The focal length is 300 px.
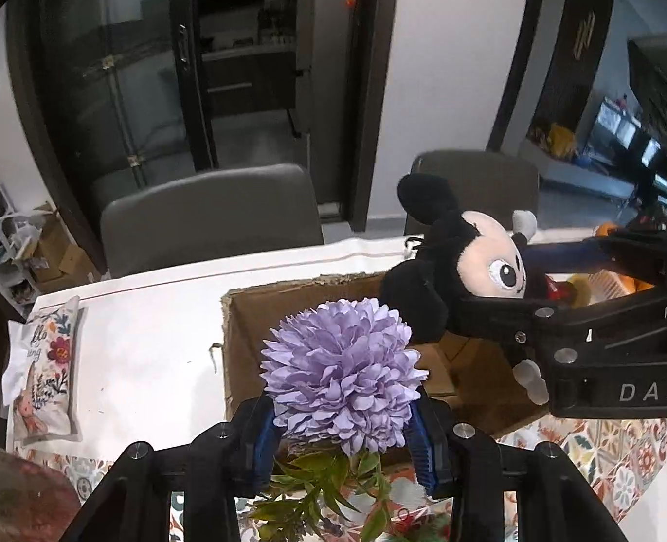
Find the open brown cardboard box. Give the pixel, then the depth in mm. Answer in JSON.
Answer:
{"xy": [473, 382], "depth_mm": 273}

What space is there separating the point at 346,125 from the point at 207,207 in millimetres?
1160

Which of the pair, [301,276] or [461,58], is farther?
[461,58]

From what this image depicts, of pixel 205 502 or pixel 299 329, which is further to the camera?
pixel 299 329

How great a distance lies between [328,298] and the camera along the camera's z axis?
0.245 metres

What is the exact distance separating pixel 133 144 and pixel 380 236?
1.354m

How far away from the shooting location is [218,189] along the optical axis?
42.5 cm

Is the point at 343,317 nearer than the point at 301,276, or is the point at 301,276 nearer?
the point at 343,317

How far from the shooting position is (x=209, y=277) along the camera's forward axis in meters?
0.427

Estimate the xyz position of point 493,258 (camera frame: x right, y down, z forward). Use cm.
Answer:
(7.0, -0.7, 11.8)

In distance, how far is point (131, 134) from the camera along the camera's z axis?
1.014m

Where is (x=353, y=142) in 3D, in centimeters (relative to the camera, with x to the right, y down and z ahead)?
(9.1, -61.6, 134.0)

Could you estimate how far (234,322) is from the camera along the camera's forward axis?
0.219 m

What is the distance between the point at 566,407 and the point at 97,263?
1.855m

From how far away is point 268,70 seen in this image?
77.60 inches

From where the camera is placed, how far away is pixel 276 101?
2.205 metres

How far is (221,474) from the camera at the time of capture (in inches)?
2.24

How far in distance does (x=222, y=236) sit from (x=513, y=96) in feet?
9.654
